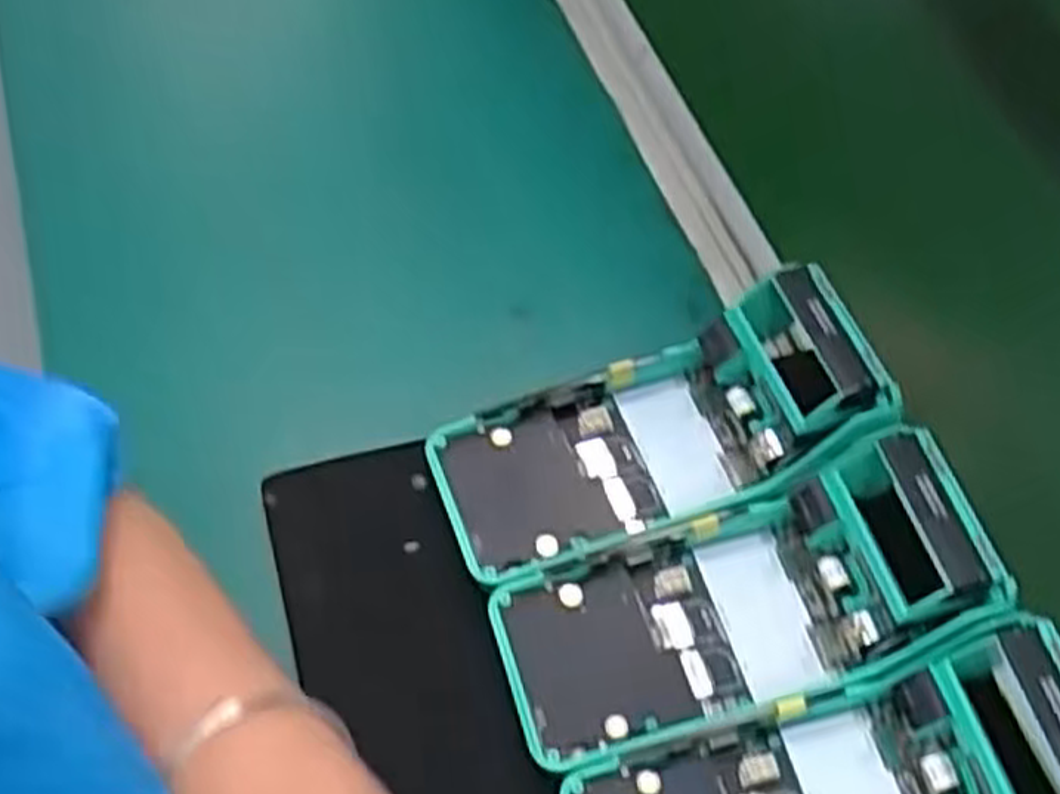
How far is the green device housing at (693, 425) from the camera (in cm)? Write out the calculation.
Opposite edges: (455, 539), (870, 344)
Physical size ≈ 17.9 cm
Size in the image = √((870 - 455)² + (539 - 344)²) = 459 px
Focal length ≈ 1110 px
Depth = focal length × physical size / size in the image = 1110 × 17.9 / 459 = 43.3 cm
